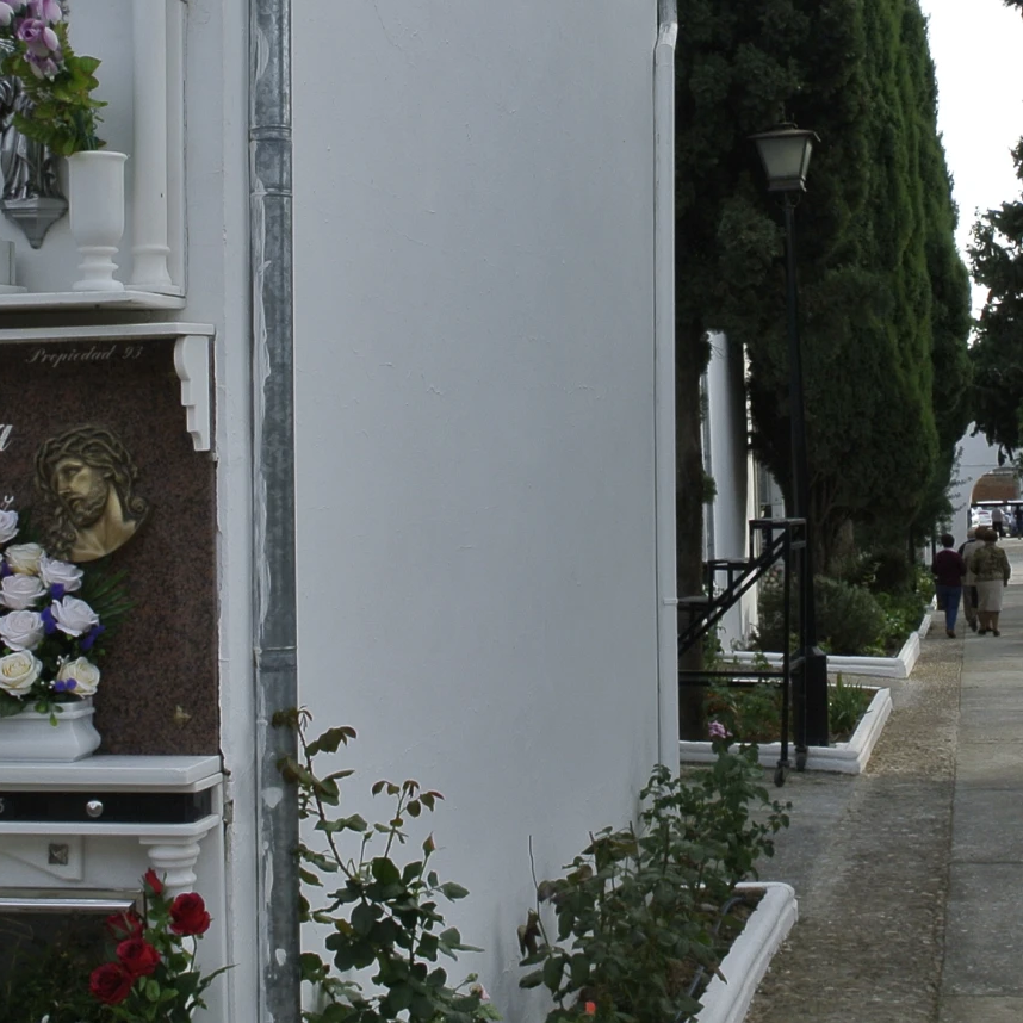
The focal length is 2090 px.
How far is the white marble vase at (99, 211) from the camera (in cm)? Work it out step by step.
Edges: (96, 149), (96, 290)
Physical size ≈ 28.2 cm
Size in pixels = 290 - 149 = 141 px
Depth = focal length × physical size / size in pixels = 2090 × 28.2 / 141 = 418.0 cm
